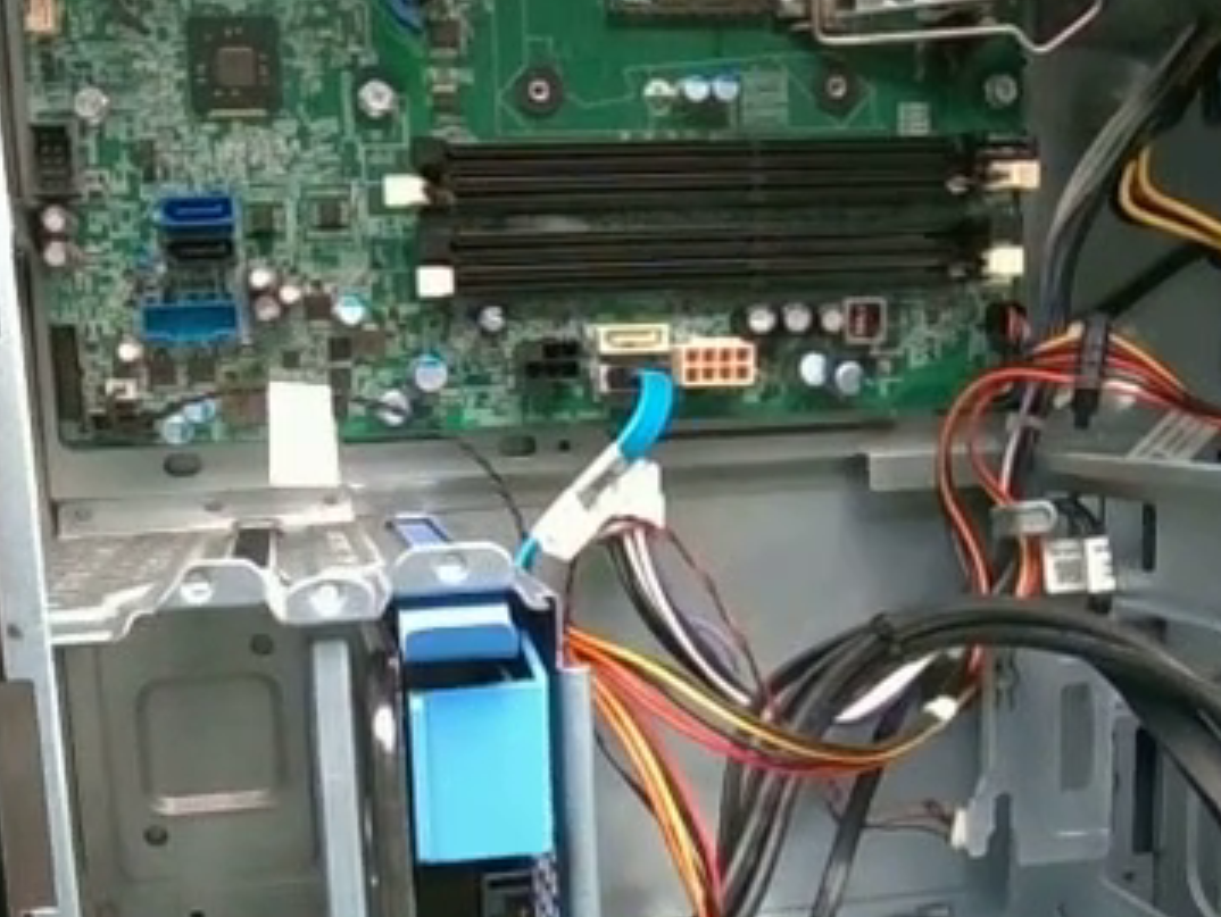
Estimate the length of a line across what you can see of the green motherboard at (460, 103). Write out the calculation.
Real size ≈ 24.5 cm
Edges: (25, 103), (1018, 103)
Size in the image = 1018 - 25 = 993 px
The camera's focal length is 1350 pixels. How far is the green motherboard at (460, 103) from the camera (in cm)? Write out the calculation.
Depth = focal length · real size / size in the image = 1350 · 24.5 / 993 = 33.3 cm
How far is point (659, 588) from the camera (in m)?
0.33
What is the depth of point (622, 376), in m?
0.33
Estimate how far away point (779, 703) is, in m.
0.32
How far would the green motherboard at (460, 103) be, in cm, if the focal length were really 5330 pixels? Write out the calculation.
Depth = focal length · real size / size in the image = 5330 · 24.5 / 993 = 131.5 cm
